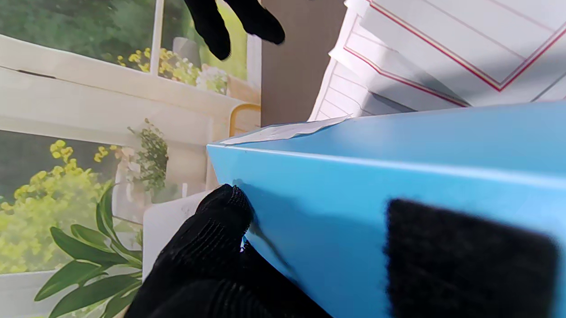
ok so the surface at 192,97 and the surface at 396,83, which one is further away from the camera in this shot
Answer:
The surface at 192,97, by depth.
Which has the larger distance to the camera, the surface at 8,196 or the surface at 439,30?
Answer:
The surface at 8,196.
camera to the surface at 271,53 distance pls
Report lengths in centimeters. Round it.
Answer:
49 cm, roughly.
What is the distance between the camera and the surface at 58,161 in centimeters? Round it.
Answer:
I'd say 32 cm.
If I'm looking through this camera, how far away is the surface at 230,14 in centimeters? Round it.
Answer:
It's 54 cm away.
